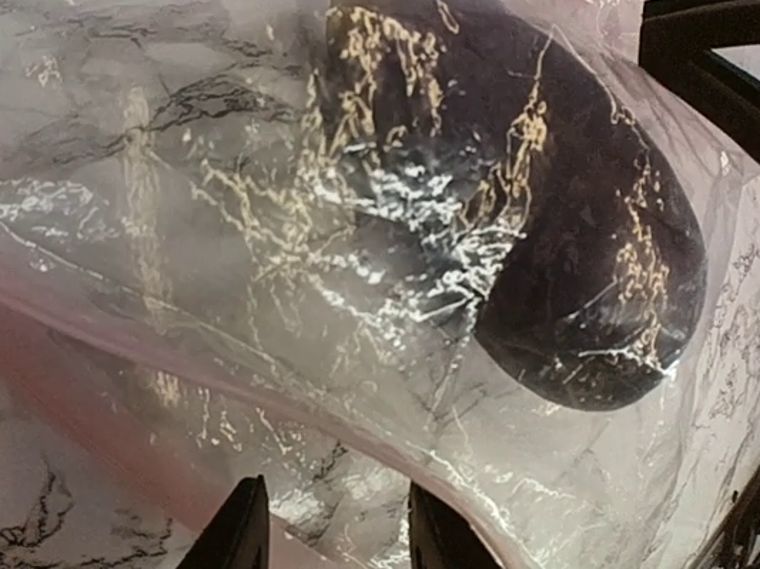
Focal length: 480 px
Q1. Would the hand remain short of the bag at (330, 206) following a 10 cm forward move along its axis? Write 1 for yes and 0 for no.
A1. 0

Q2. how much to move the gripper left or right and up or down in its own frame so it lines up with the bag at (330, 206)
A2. left by 0.2 cm, then up by 4.2 cm

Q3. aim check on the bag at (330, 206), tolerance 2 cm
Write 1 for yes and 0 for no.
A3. 0

